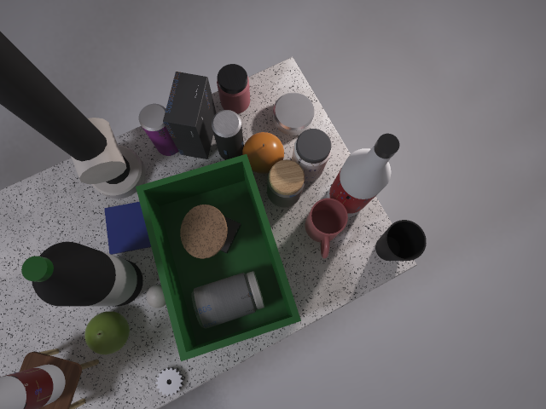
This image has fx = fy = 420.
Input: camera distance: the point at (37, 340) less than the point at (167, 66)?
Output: yes
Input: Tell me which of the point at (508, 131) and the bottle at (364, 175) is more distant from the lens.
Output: point at (508, 131)
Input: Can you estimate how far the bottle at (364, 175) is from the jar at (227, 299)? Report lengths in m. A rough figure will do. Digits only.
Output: 0.31
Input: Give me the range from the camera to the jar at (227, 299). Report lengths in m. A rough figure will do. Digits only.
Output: 0.73
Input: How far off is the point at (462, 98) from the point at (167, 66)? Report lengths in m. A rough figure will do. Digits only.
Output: 1.11
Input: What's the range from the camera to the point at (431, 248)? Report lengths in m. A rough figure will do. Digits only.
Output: 1.44
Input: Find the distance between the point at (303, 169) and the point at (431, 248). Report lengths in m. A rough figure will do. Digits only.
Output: 0.84
